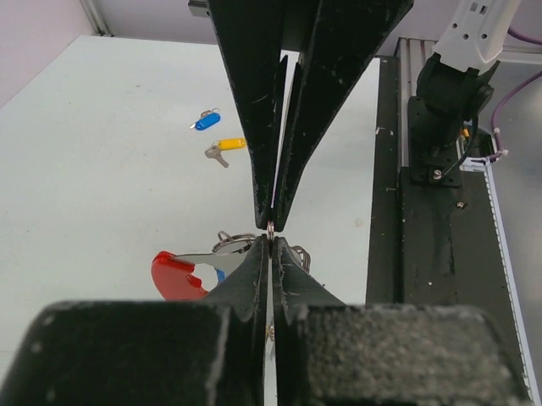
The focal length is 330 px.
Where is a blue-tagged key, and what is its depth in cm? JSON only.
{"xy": [209, 117], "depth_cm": 58.5}
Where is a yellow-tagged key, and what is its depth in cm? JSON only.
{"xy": [234, 143], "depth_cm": 54.5}
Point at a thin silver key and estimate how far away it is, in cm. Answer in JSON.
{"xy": [213, 152], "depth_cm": 53.8}
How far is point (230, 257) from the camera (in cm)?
17.9
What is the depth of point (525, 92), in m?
0.592
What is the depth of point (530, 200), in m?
0.457
